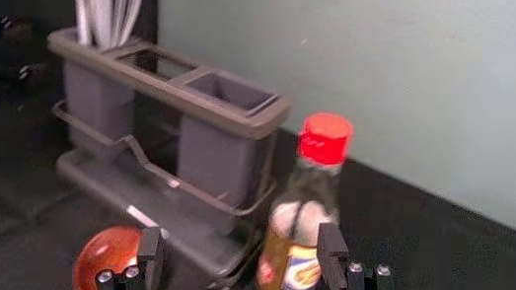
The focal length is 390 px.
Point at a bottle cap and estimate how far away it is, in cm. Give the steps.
Position in the image: (327, 132)
Edge pixels: (318, 161), (332, 113)
Size in pixels = sqrt((332 - 318)^2 + (161 - 113)^2) = 50 px
Physical size ≈ 3.4 cm
Depth = focal length * physical size / size in pixels = 390 * 3.4 / 50 = 26.5 cm
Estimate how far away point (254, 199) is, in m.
0.320
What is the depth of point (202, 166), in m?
0.314
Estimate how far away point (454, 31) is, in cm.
66.5
